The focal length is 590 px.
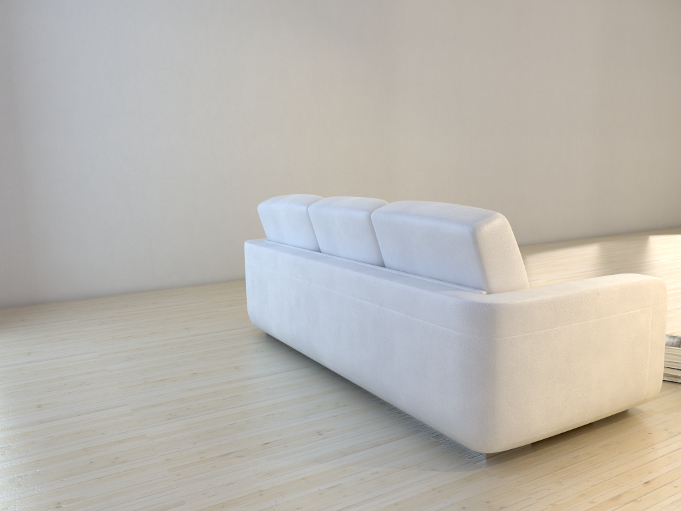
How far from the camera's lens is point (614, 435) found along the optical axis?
2166 millimetres

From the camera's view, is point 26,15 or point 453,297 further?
point 26,15

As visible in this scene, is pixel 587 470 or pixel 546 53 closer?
pixel 587 470

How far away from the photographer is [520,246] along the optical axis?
283 inches

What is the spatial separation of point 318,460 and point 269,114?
3970mm

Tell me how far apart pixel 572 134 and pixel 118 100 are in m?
5.49

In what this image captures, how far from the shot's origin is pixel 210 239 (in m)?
5.27

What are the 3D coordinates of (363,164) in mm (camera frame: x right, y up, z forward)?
(233, 920, 5980)

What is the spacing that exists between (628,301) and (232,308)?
2862 mm

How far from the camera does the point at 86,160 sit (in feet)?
15.4

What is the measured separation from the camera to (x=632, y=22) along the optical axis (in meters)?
7.84

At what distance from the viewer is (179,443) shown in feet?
7.16

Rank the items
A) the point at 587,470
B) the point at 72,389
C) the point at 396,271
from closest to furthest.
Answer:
the point at 587,470 < the point at 396,271 < the point at 72,389

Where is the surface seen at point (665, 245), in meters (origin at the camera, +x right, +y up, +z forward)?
(3.86, 0.12, 7.01)

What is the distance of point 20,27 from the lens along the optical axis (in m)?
4.35

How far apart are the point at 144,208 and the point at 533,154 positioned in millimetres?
4644

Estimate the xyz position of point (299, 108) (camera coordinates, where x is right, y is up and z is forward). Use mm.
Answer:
(-385, 1387, 5554)

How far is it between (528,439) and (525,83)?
5895 mm

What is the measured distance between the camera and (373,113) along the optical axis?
597cm

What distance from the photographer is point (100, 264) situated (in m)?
4.82

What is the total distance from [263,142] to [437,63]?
2198 millimetres

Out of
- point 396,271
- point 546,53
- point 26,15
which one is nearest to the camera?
point 396,271

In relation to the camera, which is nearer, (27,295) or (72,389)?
(72,389)
